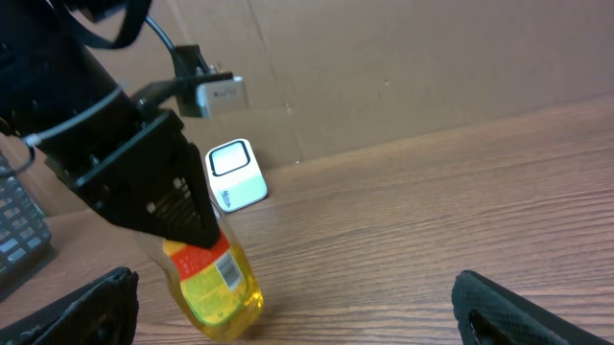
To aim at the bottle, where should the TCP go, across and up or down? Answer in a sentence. Along its own axes, the gripper should go toward the bottle by 2.7 inches to the left and 4.3 inches down.
